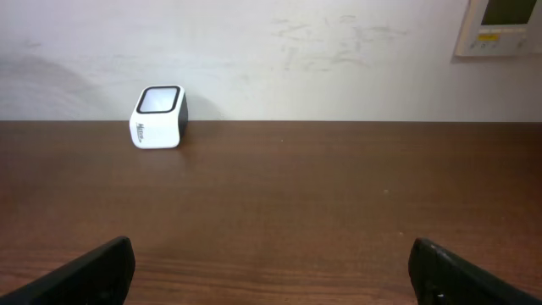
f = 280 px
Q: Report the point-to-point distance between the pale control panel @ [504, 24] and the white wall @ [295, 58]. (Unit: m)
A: 0.383 m
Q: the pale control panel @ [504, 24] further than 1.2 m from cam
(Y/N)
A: N
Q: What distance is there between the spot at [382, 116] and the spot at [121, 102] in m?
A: 0.599 m
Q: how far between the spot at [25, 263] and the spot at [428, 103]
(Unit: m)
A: 0.717 m
